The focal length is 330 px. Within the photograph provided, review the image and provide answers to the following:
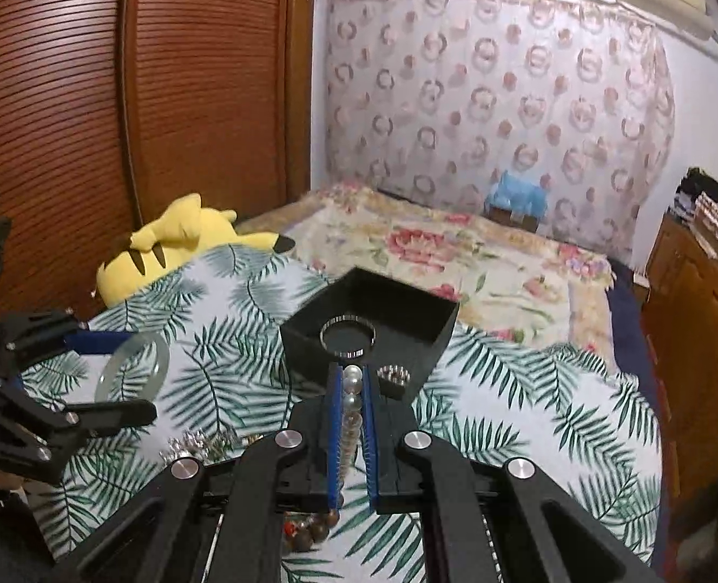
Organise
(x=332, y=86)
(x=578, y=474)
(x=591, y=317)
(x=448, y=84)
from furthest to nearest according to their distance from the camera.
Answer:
(x=332, y=86) → (x=448, y=84) → (x=591, y=317) → (x=578, y=474)

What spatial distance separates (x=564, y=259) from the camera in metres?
1.158

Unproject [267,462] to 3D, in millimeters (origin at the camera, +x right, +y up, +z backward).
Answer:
(-21, -40, -69)

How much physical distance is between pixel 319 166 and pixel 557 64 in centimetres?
185.4

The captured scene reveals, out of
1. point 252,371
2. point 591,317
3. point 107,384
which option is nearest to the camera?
point 107,384

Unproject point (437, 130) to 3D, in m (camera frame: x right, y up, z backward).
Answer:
(0.500, 1.011, -1.886)

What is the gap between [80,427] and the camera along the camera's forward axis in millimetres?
110

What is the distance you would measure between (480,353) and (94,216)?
1040 mm

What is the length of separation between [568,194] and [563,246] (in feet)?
2.289

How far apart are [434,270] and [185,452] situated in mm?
922

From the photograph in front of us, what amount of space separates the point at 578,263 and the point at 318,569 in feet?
4.468

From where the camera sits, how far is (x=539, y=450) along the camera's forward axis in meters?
0.243

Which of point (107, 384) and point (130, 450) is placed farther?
point (130, 450)

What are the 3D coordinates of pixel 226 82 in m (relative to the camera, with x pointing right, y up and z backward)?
(-0.471, 0.755, -0.961)

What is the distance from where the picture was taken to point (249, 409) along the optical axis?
0.281m

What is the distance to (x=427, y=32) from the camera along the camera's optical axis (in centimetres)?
156.7

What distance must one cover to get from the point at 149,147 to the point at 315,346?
3.078 feet

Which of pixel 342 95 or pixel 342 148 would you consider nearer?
pixel 342 95

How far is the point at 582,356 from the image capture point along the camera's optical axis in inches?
22.97

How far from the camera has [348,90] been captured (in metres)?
2.000

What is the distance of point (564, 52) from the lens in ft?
4.121

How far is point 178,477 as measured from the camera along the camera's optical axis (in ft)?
0.196

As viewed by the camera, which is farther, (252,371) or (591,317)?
(591,317)
